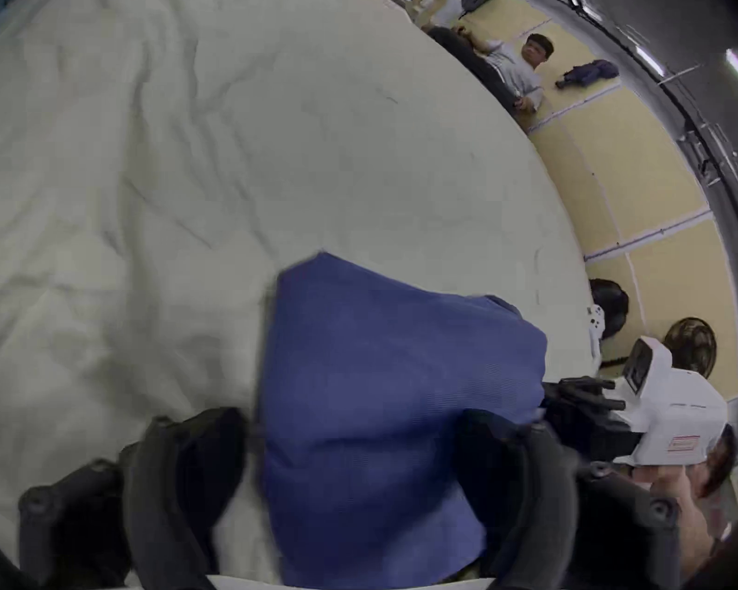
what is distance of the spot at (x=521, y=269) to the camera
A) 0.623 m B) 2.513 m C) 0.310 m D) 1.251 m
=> C
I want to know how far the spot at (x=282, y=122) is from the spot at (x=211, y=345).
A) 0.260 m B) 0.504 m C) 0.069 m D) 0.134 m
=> D
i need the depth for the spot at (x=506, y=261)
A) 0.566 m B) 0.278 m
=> B
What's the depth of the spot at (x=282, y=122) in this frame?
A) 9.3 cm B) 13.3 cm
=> B
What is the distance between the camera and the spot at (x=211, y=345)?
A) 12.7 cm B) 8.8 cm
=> B
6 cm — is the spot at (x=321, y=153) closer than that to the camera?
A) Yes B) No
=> B
